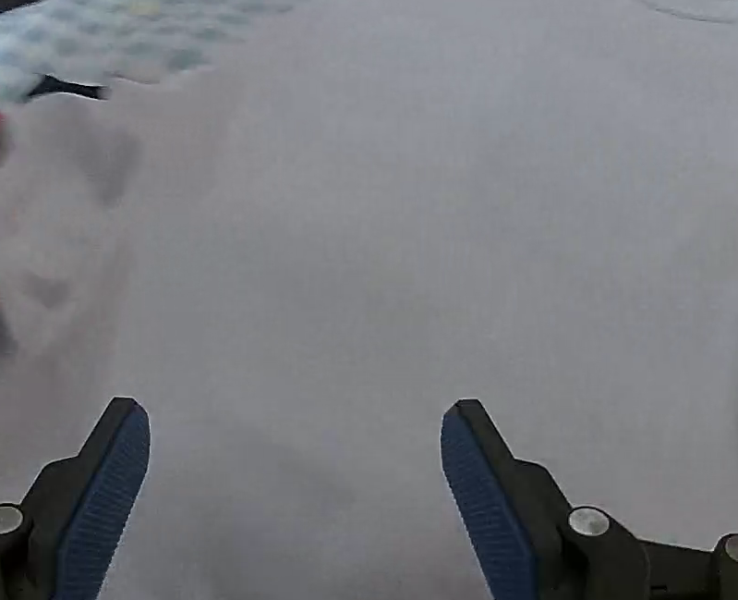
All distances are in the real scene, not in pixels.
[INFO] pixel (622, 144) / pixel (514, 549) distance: 23 centimetres
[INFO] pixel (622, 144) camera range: 25 centimetres
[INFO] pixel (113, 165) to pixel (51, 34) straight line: 15 centimetres
